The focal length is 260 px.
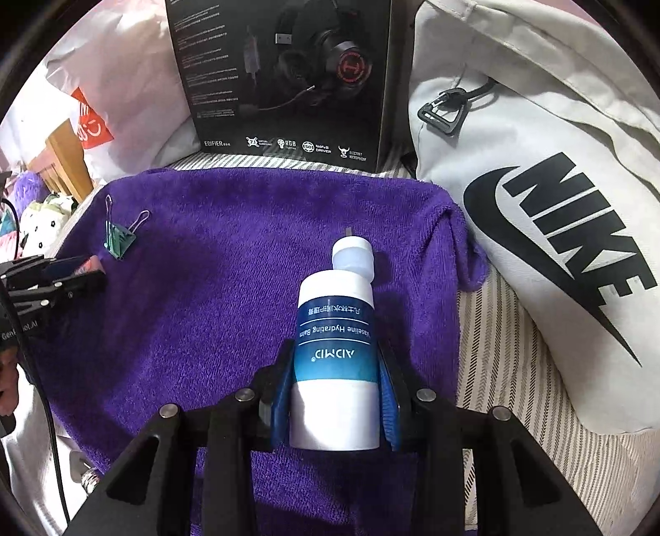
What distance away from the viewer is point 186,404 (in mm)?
108

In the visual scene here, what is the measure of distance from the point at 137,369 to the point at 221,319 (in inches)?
2.70

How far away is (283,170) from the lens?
165 millimetres

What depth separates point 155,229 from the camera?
18.5 cm

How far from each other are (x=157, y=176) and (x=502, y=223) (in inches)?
10.52

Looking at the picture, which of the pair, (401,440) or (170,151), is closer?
(401,440)

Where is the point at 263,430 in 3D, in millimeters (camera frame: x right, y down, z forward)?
(-20, 48, 63)

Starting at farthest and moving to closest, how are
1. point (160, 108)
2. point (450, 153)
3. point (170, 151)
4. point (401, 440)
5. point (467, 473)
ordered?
1. point (170, 151)
2. point (160, 108)
3. point (450, 153)
4. point (467, 473)
5. point (401, 440)

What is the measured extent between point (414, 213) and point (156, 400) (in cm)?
18.9

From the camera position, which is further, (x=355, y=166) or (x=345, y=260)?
(x=355, y=166)

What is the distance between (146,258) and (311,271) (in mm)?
137

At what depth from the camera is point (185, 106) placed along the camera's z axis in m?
0.217

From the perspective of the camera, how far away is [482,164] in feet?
0.407

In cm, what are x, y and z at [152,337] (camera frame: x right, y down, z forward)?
(-11.4, 4.3, 13.0)

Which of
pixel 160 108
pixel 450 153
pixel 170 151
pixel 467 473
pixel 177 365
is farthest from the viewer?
pixel 170 151

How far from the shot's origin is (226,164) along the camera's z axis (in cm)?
24.5

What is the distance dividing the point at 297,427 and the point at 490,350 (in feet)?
0.386

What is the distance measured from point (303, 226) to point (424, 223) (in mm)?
79

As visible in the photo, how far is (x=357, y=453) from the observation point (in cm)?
9.4

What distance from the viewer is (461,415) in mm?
64

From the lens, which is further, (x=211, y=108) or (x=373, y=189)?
(x=211, y=108)

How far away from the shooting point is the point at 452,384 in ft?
0.278

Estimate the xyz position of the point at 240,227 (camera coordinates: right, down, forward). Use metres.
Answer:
(-0.065, -0.030, 0.177)
